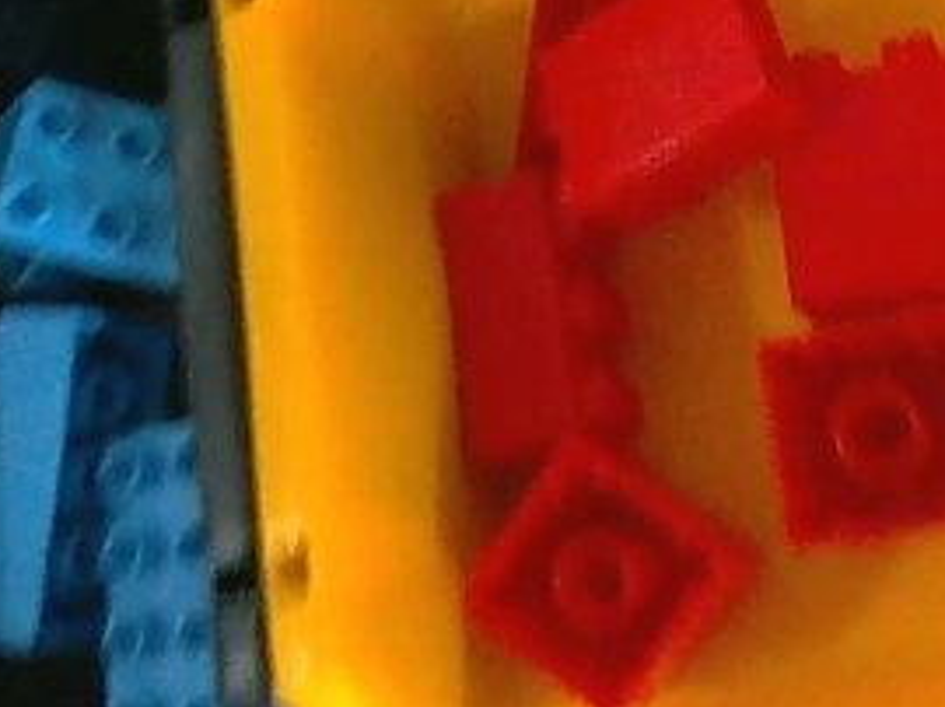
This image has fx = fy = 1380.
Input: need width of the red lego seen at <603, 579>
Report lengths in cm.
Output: 3.5 cm
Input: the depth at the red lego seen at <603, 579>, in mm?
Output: 217 mm
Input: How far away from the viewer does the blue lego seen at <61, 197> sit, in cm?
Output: 26.1 cm
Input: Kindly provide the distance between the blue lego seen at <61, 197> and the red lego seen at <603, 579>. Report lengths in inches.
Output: 5.1 in
